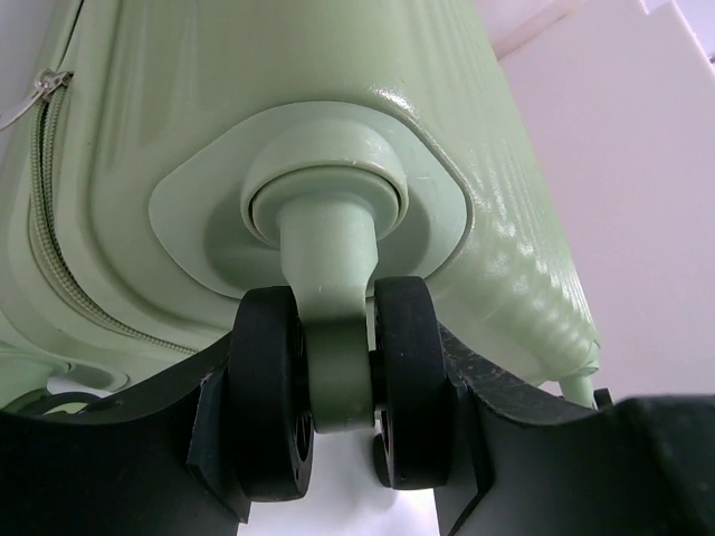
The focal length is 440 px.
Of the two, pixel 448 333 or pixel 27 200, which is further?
pixel 27 200

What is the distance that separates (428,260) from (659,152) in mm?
737

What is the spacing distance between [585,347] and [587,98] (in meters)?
0.651

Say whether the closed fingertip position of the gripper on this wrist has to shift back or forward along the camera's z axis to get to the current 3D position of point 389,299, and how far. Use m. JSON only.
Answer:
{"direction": "back", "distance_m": 0.037}

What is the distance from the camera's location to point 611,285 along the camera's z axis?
738mm

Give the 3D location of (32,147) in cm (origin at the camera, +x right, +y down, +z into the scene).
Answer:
(-12.5, -4.8, 16.5)

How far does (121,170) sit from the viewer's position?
5.27 inches

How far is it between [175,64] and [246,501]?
132mm

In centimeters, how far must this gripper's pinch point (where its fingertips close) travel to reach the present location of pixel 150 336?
7.8

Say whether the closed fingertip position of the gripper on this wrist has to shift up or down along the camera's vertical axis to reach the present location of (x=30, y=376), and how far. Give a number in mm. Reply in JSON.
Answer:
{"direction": "down", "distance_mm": 34}

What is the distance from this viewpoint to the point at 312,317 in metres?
0.107

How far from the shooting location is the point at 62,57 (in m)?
0.199

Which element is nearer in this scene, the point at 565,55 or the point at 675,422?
the point at 675,422

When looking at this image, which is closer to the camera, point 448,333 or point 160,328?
point 448,333

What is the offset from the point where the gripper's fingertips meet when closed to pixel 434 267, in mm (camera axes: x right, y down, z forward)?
(33, -19, 10)

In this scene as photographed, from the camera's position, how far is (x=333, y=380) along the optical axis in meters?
0.105

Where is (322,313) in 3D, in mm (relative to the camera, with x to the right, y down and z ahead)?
(-9, 9, 107)

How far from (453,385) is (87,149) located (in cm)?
14.3

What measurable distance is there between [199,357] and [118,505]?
4.4cm

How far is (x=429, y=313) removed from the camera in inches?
4.34

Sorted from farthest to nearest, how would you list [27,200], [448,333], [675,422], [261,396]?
1. [27,200]
2. [448,333]
3. [261,396]
4. [675,422]

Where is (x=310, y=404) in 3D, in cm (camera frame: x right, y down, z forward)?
(-1.2, 3.2, 10.6)

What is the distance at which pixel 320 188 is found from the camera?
11.5cm

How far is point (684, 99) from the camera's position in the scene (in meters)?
0.681

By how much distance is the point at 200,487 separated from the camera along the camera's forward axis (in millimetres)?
83

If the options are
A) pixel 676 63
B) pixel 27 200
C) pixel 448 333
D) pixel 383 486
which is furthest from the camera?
pixel 676 63

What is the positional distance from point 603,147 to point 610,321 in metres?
0.296
